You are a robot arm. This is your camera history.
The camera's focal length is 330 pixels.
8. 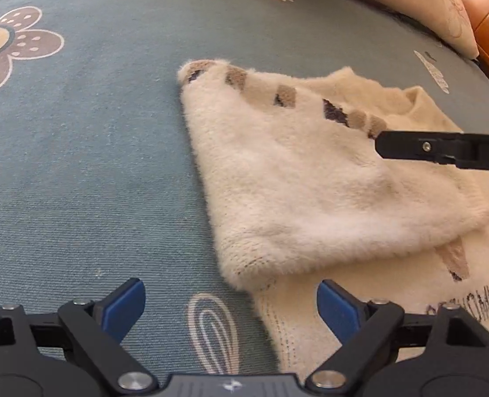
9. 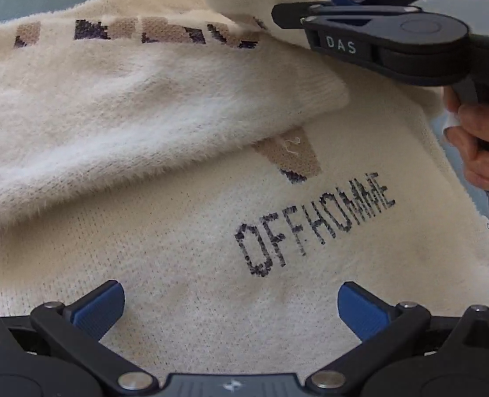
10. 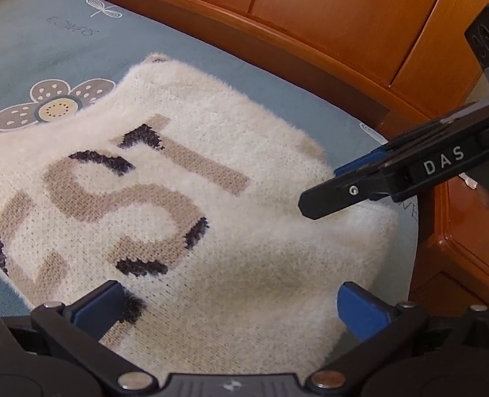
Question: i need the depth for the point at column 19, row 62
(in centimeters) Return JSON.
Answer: {"answer_cm": 37.3}

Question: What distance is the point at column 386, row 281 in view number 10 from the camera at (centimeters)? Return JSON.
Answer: {"answer_cm": 30.4}

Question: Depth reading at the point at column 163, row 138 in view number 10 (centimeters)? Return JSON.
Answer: {"answer_cm": 22.7}

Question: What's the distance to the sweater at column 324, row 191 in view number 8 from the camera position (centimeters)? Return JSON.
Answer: {"answer_cm": 24.0}

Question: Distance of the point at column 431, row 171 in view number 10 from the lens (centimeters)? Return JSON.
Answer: {"answer_cm": 14.7}

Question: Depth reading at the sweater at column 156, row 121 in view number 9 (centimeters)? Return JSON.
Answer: {"answer_cm": 20.4}

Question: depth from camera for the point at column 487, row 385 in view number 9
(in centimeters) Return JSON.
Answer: {"answer_cm": 4.6}

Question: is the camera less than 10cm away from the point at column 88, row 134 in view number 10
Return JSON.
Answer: {"answer": false}

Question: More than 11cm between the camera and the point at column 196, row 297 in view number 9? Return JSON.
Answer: {"answer": true}

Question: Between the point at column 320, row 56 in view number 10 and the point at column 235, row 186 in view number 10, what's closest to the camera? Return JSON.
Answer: {"answer": "point at column 235, row 186 in view number 10"}

